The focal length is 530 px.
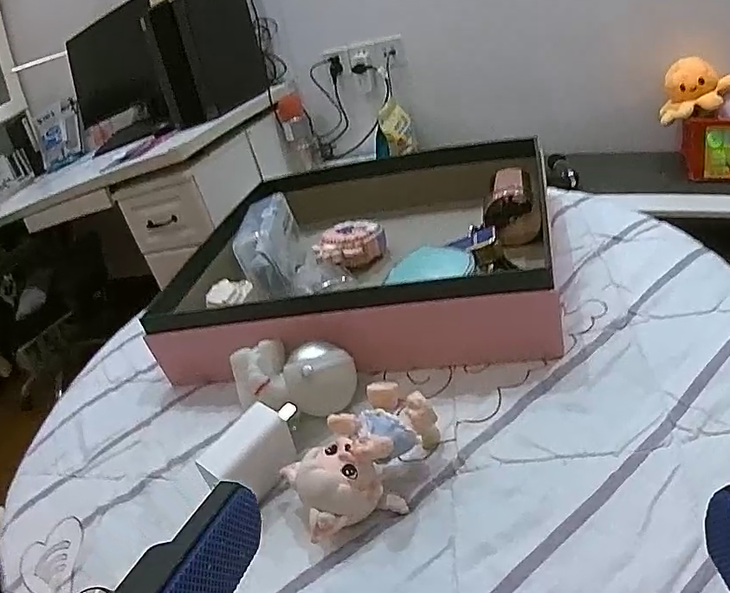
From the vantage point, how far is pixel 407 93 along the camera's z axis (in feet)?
4.750

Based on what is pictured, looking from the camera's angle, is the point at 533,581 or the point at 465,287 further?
the point at 465,287

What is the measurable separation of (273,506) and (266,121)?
1.359m

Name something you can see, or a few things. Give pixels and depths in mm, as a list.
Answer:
- silver dome (317, 377): 287 mm
- pink pig doll (352, 481): 231 mm
- white charger block (248, 451): 257 mm
- monitor (118, 74): 1574 mm
- pink storage box (360, 334): 314 mm

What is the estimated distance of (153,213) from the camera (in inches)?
51.36

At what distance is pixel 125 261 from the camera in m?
2.347

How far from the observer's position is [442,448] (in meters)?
0.261

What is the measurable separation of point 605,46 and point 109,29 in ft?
5.022

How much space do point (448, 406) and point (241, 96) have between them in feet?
4.426

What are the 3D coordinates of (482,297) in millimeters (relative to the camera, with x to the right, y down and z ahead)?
(63, 0, 282)

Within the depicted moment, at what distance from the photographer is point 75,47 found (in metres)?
1.577

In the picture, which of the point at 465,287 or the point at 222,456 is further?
the point at 465,287

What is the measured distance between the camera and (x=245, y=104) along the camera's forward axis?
140.8cm

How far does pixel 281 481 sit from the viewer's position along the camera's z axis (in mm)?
275

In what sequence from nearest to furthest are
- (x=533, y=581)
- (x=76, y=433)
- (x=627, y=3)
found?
(x=533, y=581), (x=76, y=433), (x=627, y=3)

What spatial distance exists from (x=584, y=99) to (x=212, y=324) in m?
1.258

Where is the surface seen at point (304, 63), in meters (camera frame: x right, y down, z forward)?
(-0.209, -0.700, 1.509)

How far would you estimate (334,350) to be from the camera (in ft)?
0.984
